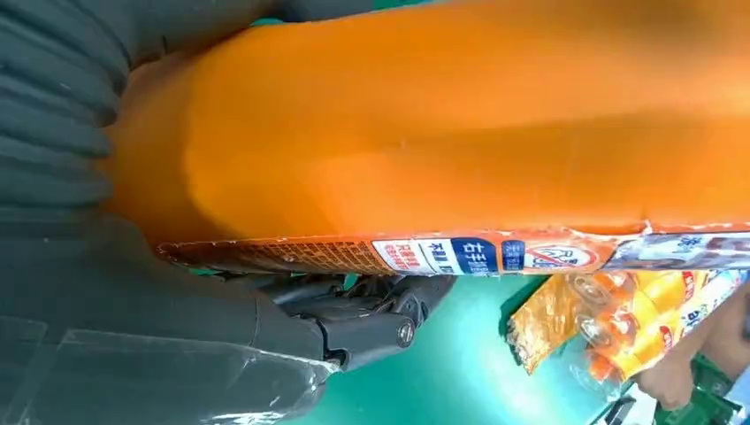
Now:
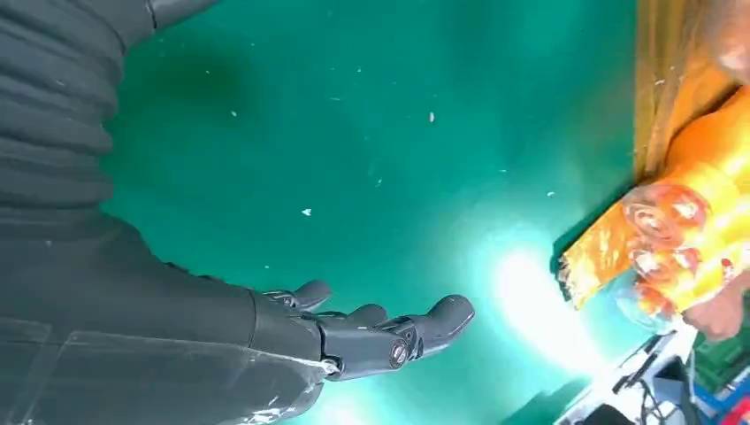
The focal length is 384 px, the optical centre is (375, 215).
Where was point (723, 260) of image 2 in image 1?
[661, 327]
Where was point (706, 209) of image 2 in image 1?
[634, 278]
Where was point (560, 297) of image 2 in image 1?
[512, 360]
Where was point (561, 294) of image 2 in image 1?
[512, 358]
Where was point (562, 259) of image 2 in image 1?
[509, 322]
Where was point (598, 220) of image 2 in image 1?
[543, 285]
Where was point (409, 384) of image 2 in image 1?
out of view
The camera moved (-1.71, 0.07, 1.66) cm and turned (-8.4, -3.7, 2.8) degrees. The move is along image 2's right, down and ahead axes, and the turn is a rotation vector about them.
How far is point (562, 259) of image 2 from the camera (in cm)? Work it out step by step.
Match in image 1: (509, 322)
Lens distortion: small
Corrected for the turn = (509, 322) rotated by (8.4, 3.7, -2.8) degrees = (537, 258)
Parallax in x = 537 - 562 = -25 px
Pixels from centre = 537 - 375 = 162 px
Depth = (focal length * move right - pixels from centre * move ahead) / parallax = (384 * (-1.71) - 162 * 1.66) / (-25) = (-656.64 - 268.92) / (-25) = -925.56 / (-25) = 37.0 cm
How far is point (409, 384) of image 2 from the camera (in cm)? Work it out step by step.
Match in image 1: out of view, so can't triangulate
Estimated depth ≈ 36.2 cm
